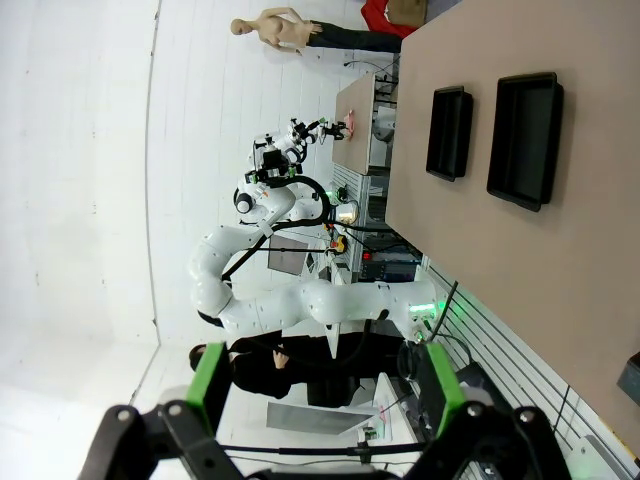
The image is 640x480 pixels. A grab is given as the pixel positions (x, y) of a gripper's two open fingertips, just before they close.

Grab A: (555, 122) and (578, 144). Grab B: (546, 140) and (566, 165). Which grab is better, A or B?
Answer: B

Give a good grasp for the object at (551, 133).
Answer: [[534, 67], [536, 98]]

